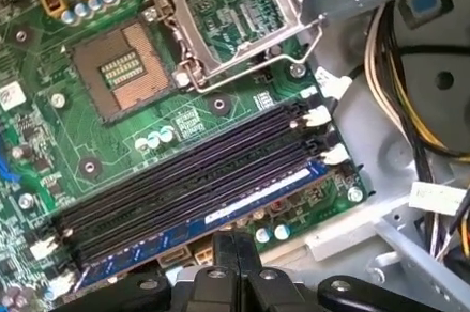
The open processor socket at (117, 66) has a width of 3.9 centimetres.
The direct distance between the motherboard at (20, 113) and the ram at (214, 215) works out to 11.2 centimetres.
